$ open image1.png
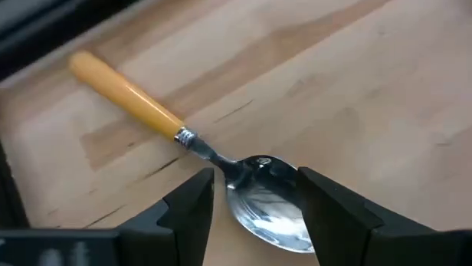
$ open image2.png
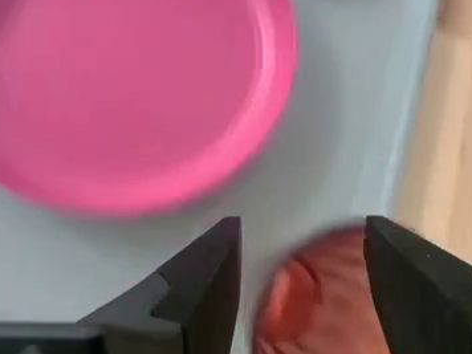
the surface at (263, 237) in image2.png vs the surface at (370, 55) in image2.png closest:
The surface at (263, 237) in image2.png
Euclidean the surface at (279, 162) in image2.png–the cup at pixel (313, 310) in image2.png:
11cm
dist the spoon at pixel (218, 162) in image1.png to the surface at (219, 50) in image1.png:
7cm
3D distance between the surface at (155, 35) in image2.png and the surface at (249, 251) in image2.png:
17cm
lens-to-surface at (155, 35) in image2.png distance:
31cm
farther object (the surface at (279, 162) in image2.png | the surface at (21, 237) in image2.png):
The surface at (279, 162) in image2.png
